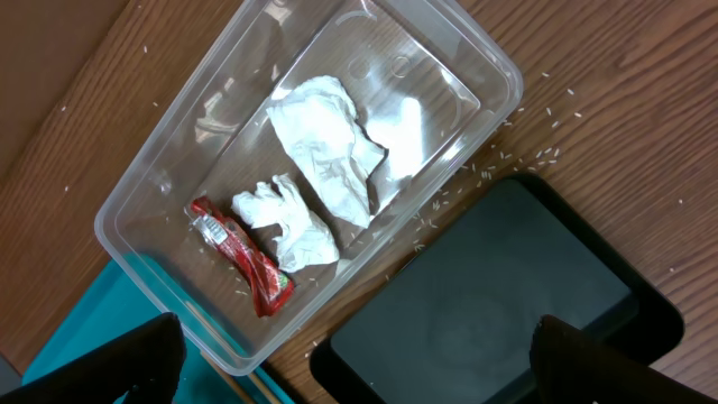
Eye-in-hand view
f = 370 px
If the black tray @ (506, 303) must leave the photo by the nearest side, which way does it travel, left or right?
right
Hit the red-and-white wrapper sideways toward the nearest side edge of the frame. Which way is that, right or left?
left
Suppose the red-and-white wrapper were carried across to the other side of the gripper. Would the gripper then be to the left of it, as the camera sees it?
yes
